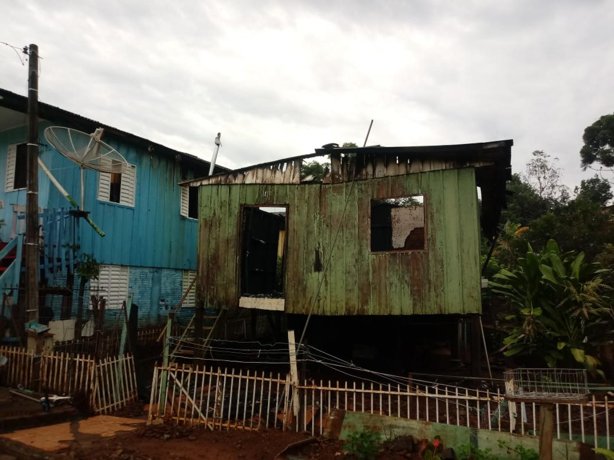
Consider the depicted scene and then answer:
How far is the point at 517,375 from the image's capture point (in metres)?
9.18

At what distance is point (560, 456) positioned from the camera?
17.6 feet

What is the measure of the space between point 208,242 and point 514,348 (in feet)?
26.9

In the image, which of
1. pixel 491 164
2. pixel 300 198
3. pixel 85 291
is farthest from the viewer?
pixel 85 291

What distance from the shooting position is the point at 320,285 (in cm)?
990

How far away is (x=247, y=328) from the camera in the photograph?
1725 centimetres

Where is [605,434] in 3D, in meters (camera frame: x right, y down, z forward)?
(5.33, 3.65, 7.47)

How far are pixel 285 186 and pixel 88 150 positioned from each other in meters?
5.18

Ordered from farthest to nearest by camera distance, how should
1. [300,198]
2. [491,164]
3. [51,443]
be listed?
[300,198] → [491,164] → [51,443]

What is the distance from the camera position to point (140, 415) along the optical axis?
28.1 ft

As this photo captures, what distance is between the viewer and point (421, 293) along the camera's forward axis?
8.98 meters

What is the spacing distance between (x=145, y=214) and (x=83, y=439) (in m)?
8.92

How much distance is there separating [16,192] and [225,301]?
25.7 feet

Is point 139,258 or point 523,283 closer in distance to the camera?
point 523,283

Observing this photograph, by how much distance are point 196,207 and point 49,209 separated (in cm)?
607

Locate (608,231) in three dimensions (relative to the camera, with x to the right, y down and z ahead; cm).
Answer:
(1184, 5, 1642)

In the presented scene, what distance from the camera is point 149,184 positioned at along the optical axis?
14.8 m

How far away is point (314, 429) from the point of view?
23.1 feet

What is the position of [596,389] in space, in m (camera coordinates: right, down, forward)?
(4.19, 2.31, 6.05)

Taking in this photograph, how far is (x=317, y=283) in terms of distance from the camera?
995 cm

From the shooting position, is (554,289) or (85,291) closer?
(554,289)

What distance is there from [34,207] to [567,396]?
35.5ft

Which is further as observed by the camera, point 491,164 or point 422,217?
point 422,217
